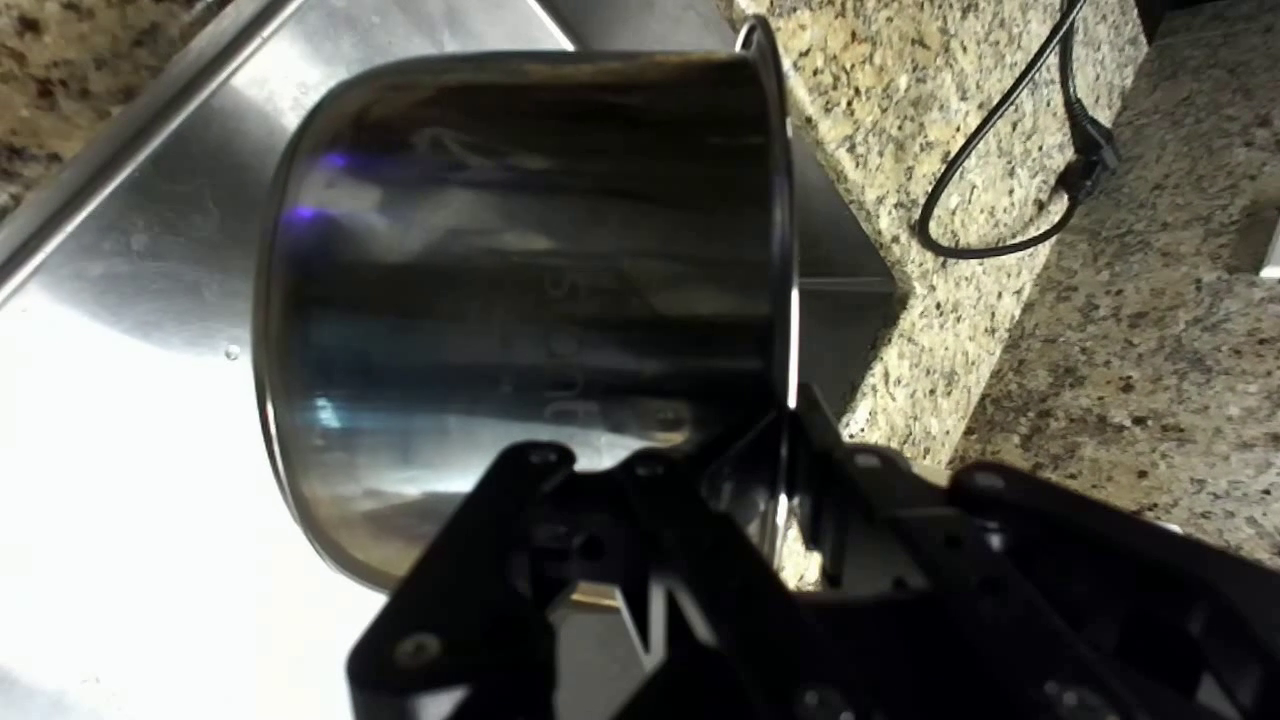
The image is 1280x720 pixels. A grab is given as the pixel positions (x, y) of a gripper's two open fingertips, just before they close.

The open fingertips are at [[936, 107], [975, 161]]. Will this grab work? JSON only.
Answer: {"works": true}

